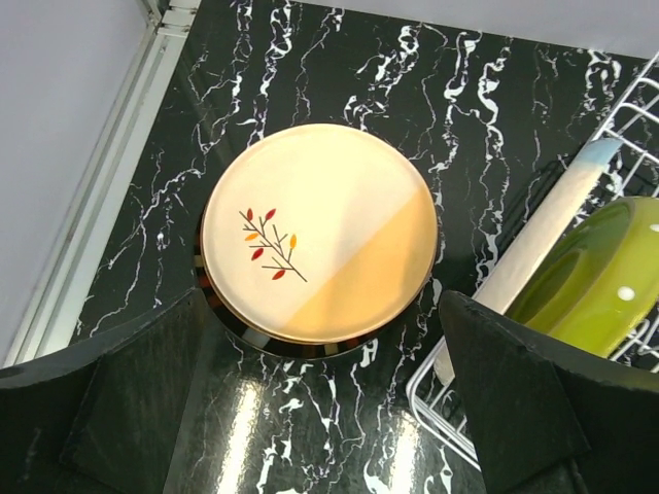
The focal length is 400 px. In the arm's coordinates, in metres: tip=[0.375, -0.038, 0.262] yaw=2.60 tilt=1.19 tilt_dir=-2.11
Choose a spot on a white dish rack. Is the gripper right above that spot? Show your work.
White dish rack: pixel (436, 406)
Spot straight below the gripper: (325, 351)
Error right in the image ≈ 0.104 m
Error up in the image ≈ -0.046 m
Image right, in the arm's axes = (cos(yaw), sin(yaw)) = (cos(2.60), sin(2.60)) = (-0.857, 0.516)
Image up, in the arm's axes = (-sin(yaw), cos(yaw)) = (-0.516, -0.857)
Move = error right · image right + error up · image up = 0.104 · (-0.857, 0.516) + (-0.046) · (-0.516, -0.857) = (-0.065, 0.093) m
Target = tip + move = (0.375, -0.038) + (-0.065, 0.093) = (0.310, 0.055) m
Length of the move = √((-0.065)² + 0.093²) = 0.113 m
Lined up (within 0.02 m)? 0.113 ≥ 0.02, so no
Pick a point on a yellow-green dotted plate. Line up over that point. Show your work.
Yellow-green dotted plate: pixel (593, 288)
Spot straight below the gripper: (325, 351)
Error right in the image ≈ 0.145 m
Error up in the image ≈ 0.022 m
Image right, in the arm's axes = (cos(yaw), sin(yaw)) = (cos(2.60), sin(2.60)) = (-0.857, 0.516)
Image up, in the arm's axes = (-sin(yaw), cos(yaw)) = (-0.516, -0.857)
Move = error right · image right + error up · image up = 0.145 · (-0.857, 0.516) + 0.022 · (-0.516, -0.857) = (-0.136, 0.056) m
Target = tip + move = (0.375, -0.038) + (-0.136, 0.056) = (0.239, 0.018) m
Length of the move = √((-0.136)² + 0.056²) = 0.147 m
Already lined up (within 0.02 m)? 0.147 ≥ 0.02, so no
